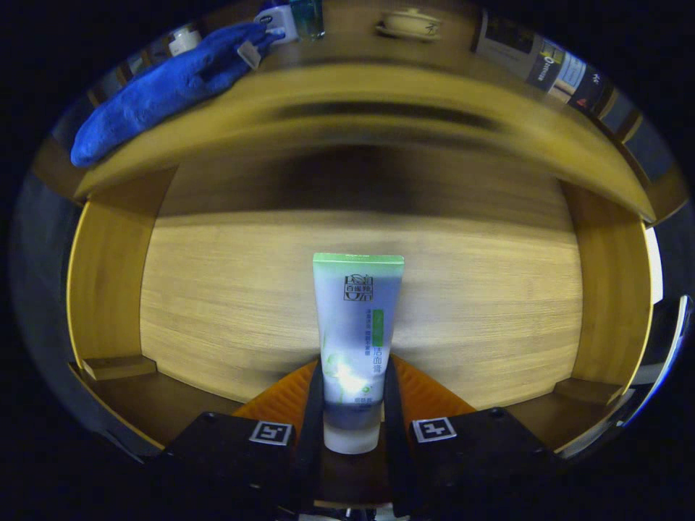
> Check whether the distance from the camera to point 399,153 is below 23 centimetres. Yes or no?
Yes.
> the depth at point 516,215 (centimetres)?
Roughly 15.7 centimetres.
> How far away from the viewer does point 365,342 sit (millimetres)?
Roughly 106 millimetres.
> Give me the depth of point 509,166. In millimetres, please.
Roughly 161 millimetres.
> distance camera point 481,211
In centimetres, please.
Roughly 16.0 centimetres.
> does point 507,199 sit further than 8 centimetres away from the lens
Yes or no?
Yes.
